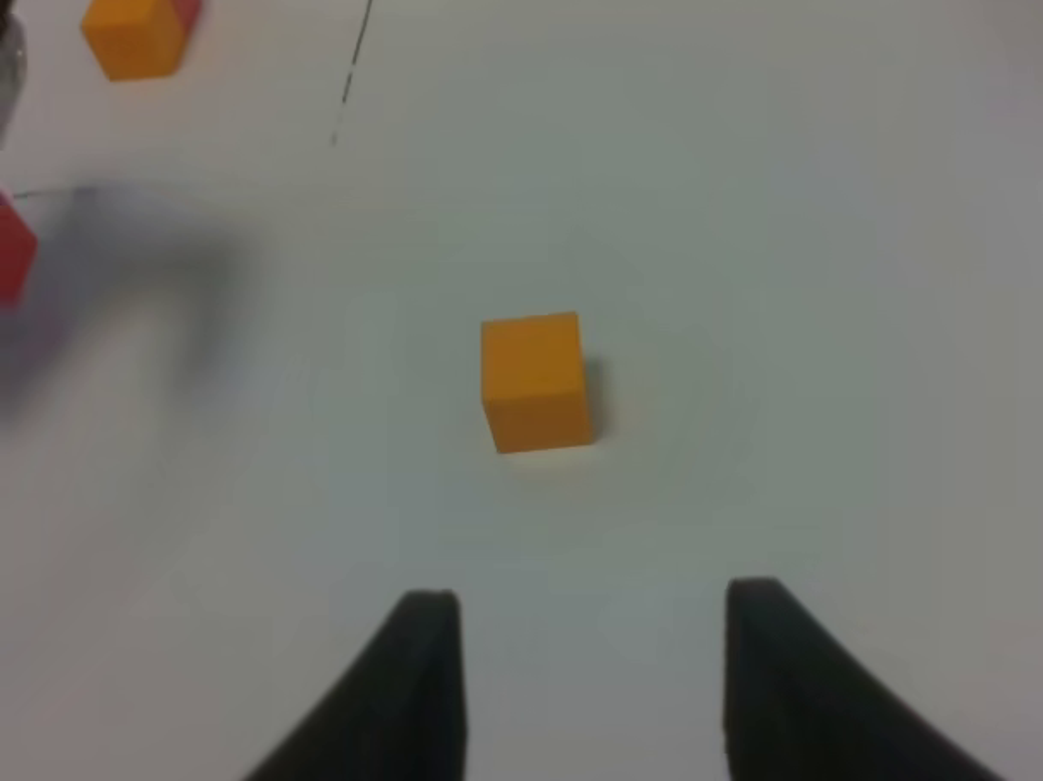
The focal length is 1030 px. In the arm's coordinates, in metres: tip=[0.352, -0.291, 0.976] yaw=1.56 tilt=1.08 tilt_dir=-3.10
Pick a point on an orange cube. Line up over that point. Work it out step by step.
Orange cube: at (535, 382)
Spot straight below the gripper: below the image
Error right in the image ≈ -0.027 m
Error up in the image ≈ 0.194 m
Image right, in the arm's axes = (cos(yaw), sin(yaw)) = (cos(1.56), sin(1.56)) = (0.011, 1.000)
Image up, in the arm's axes = (-sin(yaw), cos(yaw)) = (-1.000, 0.011)
Move = error right · image right + error up · image up = -0.027 · (0.011, 1.000) + 0.194 · (-1.000, 0.011) = (-0.194, -0.025) m
Target = tip + move = (0.352, -0.291) + (-0.194, -0.025) = (0.158, -0.316) m
Length of the move = √((-0.194)² + (-0.025)²) = 0.196 m
Already lined up (within 0.02 m)? 0.196 ≥ 0.02, so no
